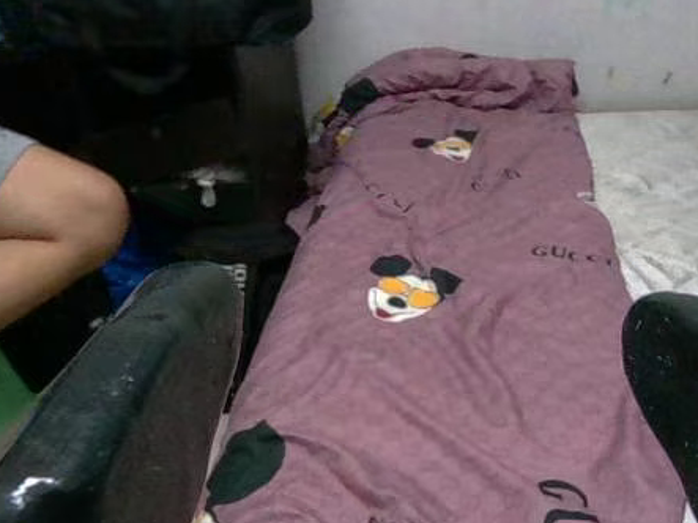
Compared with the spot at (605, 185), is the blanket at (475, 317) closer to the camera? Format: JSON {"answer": true}
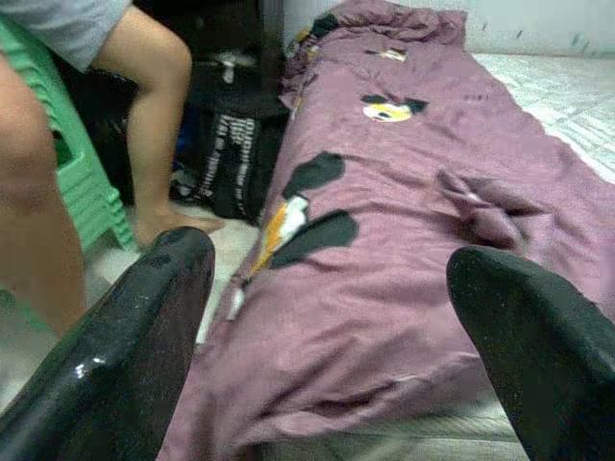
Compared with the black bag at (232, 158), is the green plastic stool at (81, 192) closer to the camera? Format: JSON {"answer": true}
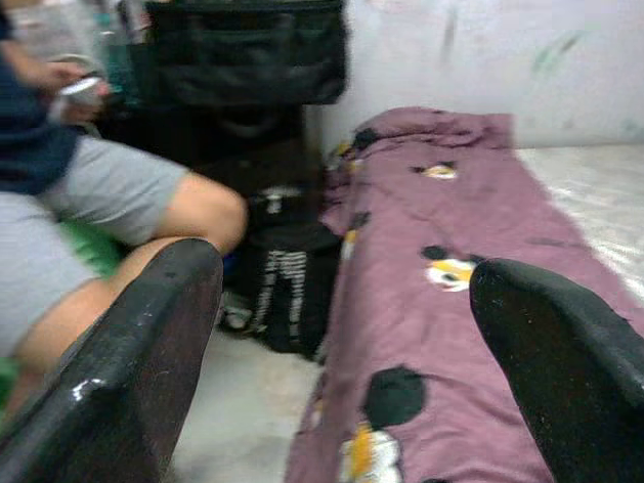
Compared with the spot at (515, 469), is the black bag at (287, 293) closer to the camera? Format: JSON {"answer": false}
